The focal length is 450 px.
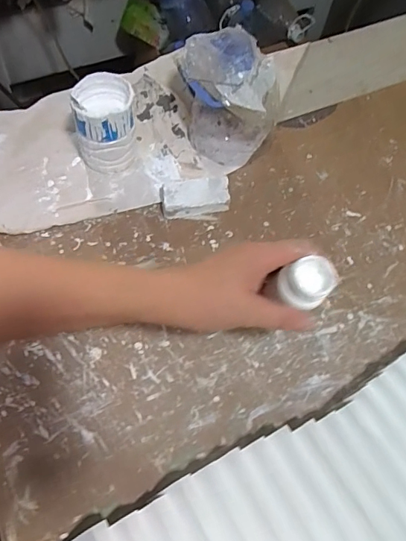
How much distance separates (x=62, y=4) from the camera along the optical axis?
49.95 inches

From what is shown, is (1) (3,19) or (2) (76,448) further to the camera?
(1) (3,19)

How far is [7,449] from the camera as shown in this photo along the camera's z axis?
14.42 inches

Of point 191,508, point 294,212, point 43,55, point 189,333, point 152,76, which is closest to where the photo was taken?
point 191,508

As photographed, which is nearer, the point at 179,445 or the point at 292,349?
the point at 179,445

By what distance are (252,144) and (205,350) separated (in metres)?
0.264

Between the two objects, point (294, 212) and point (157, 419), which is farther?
point (294, 212)

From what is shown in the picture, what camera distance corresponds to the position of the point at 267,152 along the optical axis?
21.47 inches

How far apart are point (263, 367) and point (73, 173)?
304 millimetres

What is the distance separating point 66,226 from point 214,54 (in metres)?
0.232

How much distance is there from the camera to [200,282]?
1.047 feet

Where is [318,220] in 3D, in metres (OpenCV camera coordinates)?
(0.127, -0.055, 0.507)

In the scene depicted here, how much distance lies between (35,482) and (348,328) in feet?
1.037

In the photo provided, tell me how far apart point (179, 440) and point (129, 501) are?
63mm

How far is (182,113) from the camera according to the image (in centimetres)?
55.5

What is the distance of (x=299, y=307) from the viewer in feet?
1.081

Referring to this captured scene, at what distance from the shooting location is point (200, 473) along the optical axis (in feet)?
1.121

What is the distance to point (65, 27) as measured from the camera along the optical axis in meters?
1.338

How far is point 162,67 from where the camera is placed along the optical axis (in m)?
0.562

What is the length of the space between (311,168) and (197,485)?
1.222 ft

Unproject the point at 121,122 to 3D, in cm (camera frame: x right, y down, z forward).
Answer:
(-8.5, -15.4, 46.2)

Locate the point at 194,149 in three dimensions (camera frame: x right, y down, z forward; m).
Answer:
(-0.011, -0.144, 0.536)

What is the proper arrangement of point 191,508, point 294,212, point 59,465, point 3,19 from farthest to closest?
point 3,19 > point 294,212 > point 59,465 > point 191,508
